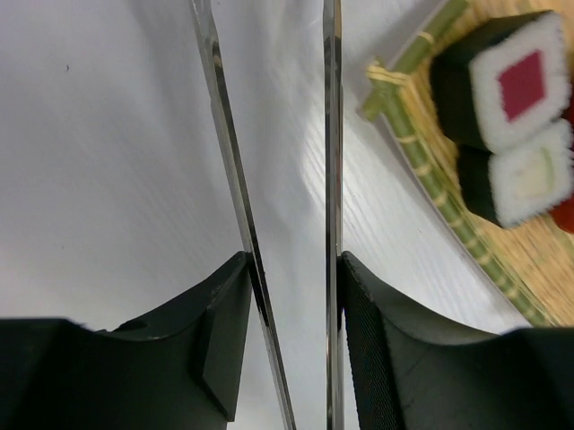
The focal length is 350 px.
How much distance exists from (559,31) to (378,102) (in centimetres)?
6.9

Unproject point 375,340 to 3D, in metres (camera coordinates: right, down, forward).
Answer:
(0.020, 0.029, 0.082)

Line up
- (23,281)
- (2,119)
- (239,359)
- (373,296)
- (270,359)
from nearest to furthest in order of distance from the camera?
1. (373,296)
2. (239,359)
3. (2,119)
4. (23,281)
5. (270,359)

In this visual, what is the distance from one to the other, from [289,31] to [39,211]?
0.138 m

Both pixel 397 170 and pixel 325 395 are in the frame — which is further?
pixel 325 395

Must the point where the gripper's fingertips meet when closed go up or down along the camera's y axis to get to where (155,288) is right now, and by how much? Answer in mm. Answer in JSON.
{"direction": "down", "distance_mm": 19}

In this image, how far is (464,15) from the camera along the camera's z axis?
0.138 meters

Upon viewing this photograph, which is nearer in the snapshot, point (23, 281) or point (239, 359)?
point (239, 359)

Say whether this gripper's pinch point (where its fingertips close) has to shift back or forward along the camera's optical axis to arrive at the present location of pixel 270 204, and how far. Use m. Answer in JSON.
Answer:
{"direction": "forward", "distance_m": 0.022}

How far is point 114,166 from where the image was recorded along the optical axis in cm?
15.6

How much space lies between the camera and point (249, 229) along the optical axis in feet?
0.574

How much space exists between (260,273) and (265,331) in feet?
0.133

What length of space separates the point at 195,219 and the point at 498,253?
161 millimetres

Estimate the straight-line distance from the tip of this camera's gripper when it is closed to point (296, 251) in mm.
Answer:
33

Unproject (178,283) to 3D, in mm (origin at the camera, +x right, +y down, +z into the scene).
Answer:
(-58, 35, 181)

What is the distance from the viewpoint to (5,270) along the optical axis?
0.168 meters

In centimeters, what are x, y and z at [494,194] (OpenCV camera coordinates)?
(8.7, -0.9, 15.0)

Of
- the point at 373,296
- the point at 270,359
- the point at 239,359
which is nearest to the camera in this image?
the point at 373,296

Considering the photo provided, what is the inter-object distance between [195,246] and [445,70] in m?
0.135

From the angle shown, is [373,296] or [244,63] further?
[244,63]

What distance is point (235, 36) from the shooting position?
14.2cm

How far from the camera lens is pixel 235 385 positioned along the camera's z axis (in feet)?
0.377

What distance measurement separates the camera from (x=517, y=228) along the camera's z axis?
0.612ft

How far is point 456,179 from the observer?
16.8cm

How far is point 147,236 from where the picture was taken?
170mm

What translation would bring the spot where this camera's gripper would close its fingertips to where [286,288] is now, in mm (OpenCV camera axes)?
(-4, 21, 41)

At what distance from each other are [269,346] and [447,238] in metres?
0.118
